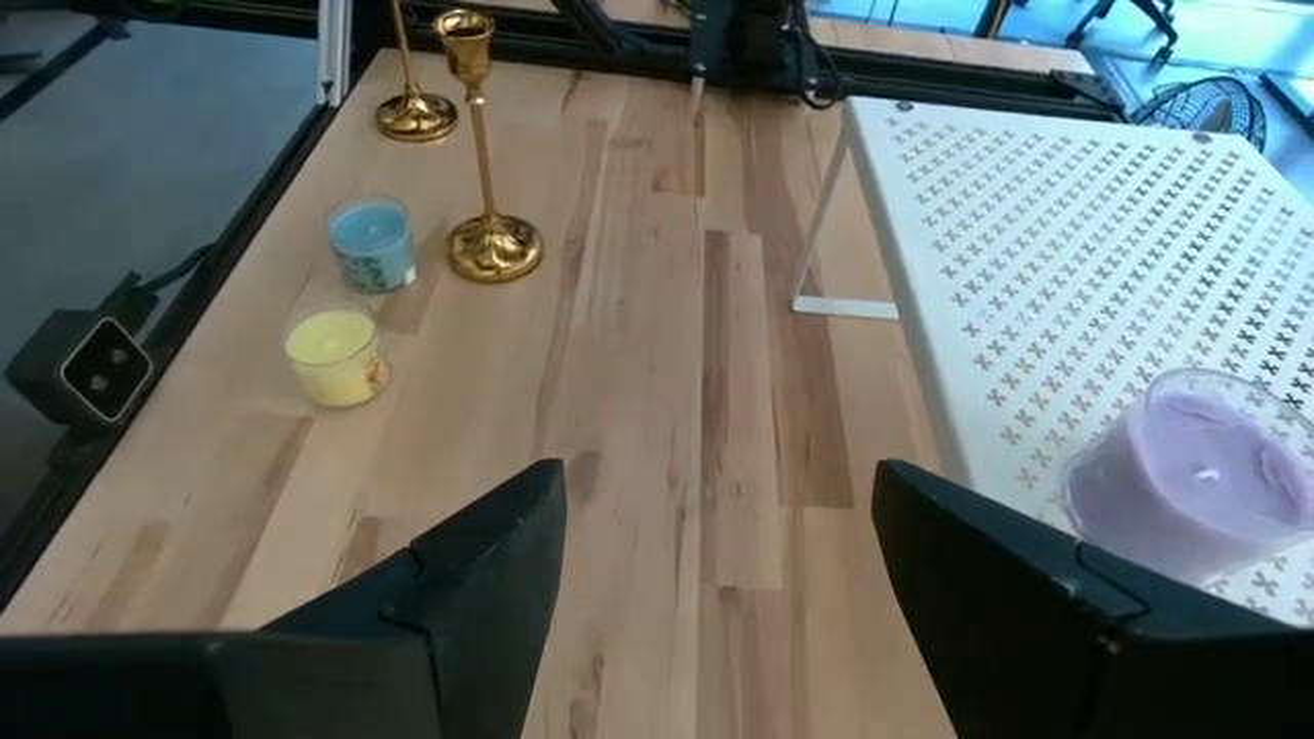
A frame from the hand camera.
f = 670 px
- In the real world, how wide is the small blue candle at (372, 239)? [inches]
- about 1.8 in
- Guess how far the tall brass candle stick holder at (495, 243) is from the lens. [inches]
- about 18.1 in
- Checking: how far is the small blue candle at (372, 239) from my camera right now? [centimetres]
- about 42.3 cm
